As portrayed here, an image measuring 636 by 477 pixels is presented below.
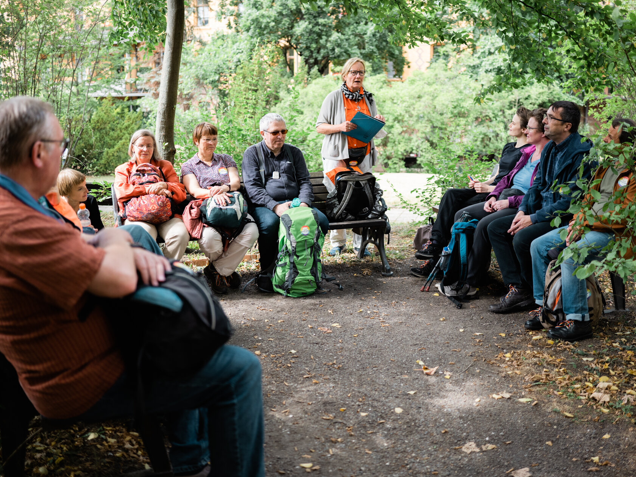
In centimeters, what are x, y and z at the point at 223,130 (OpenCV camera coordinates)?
(-132, -150, 781)

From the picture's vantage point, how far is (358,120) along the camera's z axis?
20.7 feet

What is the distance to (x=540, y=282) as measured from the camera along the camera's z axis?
4.69 metres

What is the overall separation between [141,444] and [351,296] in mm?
2966

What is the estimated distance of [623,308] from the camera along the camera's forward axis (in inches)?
186

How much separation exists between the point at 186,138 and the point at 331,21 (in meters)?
17.9

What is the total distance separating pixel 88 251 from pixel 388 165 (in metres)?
17.5

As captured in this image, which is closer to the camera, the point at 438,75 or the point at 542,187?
the point at 542,187

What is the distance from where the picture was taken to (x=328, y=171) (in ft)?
21.6

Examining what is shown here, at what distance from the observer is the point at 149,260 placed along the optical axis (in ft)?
6.55

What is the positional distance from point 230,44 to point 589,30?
21548mm

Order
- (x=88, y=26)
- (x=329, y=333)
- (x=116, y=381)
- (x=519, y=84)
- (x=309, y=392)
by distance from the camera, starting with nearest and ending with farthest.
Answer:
(x=116, y=381) → (x=309, y=392) → (x=329, y=333) → (x=519, y=84) → (x=88, y=26)

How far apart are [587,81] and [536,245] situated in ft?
7.74

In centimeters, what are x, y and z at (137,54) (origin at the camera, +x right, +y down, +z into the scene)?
(-691, -702, 2141)

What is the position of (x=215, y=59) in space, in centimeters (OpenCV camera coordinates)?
(-444, -775, 2432)

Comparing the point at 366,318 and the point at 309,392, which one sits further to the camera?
the point at 366,318

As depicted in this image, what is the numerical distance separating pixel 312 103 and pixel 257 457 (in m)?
17.6

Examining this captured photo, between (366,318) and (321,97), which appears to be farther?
(321,97)

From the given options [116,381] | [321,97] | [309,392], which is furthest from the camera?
[321,97]

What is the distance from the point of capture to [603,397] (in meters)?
3.39

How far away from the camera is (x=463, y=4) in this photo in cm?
640

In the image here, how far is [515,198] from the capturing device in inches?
214

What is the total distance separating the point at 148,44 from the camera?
806cm
